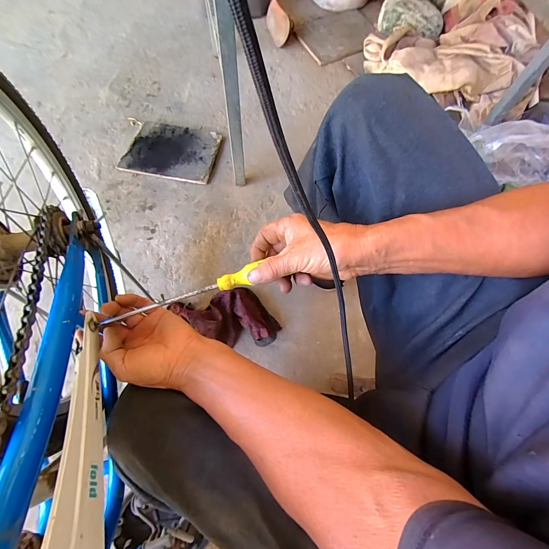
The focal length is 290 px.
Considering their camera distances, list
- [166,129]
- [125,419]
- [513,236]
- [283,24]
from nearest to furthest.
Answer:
1. [513,236]
2. [125,419]
3. [166,129]
4. [283,24]

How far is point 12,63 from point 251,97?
906mm

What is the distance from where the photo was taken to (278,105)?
3.396 ft

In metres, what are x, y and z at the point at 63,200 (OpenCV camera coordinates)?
(-0.374, -0.132, 0.509)

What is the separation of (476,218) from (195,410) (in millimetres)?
338

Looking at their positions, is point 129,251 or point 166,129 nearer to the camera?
point 129,251

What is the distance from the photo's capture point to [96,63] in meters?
1.084

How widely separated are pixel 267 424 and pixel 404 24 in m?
1.347

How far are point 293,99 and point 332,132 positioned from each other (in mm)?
804

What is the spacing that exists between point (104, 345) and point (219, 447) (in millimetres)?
163

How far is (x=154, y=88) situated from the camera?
40.77 inches

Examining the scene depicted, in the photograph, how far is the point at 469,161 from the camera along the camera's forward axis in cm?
32.3

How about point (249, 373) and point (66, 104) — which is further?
point (66, 104)

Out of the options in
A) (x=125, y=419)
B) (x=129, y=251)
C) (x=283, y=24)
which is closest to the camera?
(x=125, y=419)

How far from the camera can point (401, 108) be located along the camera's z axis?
1.038 ft

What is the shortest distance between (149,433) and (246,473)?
104 mm

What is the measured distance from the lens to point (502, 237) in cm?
27.0

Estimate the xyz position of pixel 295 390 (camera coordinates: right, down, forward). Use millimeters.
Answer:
(19, 105, 259)

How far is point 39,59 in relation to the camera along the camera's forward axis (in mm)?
1091

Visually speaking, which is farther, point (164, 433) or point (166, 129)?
point (166, 129)

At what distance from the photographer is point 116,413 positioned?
31.4 centimetres

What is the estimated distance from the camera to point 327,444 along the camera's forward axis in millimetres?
215

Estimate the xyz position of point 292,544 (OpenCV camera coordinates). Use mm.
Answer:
(16, 241, 256)
